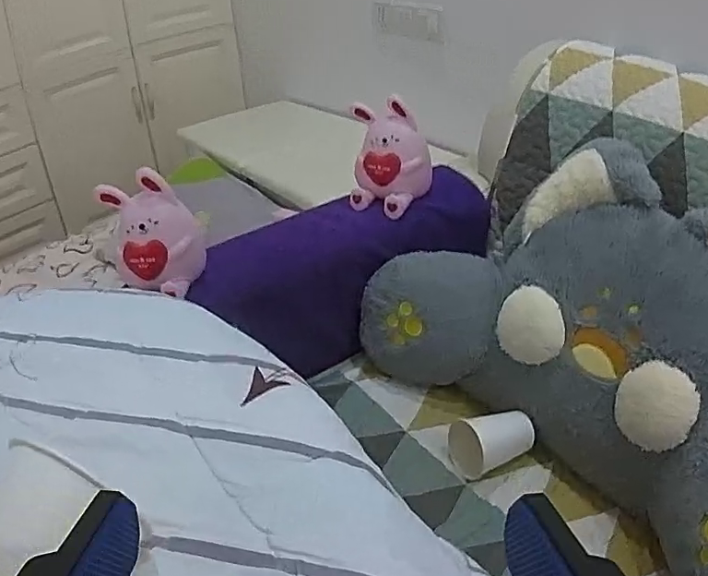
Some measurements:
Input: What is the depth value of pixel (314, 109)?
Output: 1711 mm
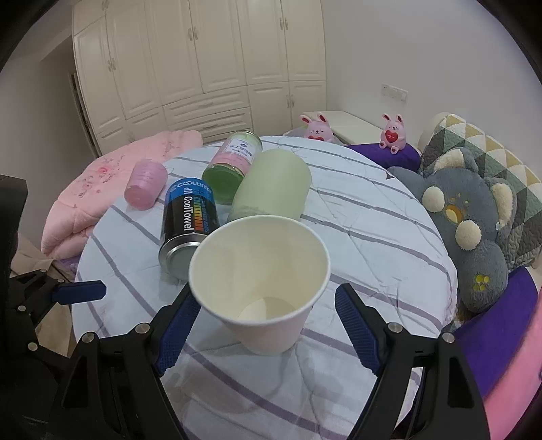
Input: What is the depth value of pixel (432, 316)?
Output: 141 mm
